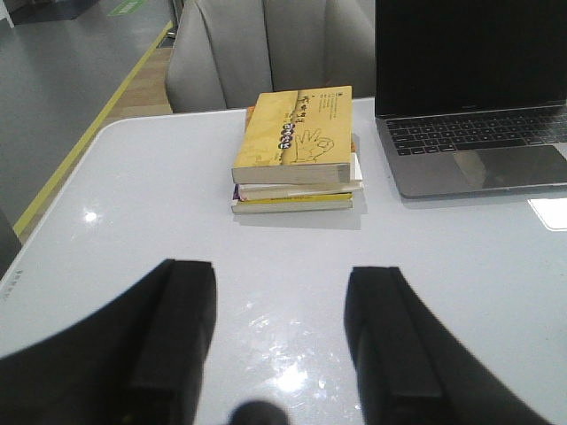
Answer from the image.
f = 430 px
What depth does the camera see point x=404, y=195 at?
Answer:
Judging by eye, point x=404, y=195 is 546mm from the camera.
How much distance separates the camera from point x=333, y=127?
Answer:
Judging by eye, point x=333, y=127 is 574mm from the camera.
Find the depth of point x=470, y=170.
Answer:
The camera is separated from point x=470, y=170 by 572mm.
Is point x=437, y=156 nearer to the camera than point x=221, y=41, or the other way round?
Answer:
Between point x=221, y=41 and point x=437, y=156, the one more in the foreground is point x=437, y=156.
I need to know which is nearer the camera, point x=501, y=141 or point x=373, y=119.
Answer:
Point x=501, y=141 and point x=373, y=119 differ in depth, and the closer of them is point x=501, y=141.
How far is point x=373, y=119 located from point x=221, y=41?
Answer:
Straight-line distance, point x=373, y=119 to point x=221, y=41: 447mm.
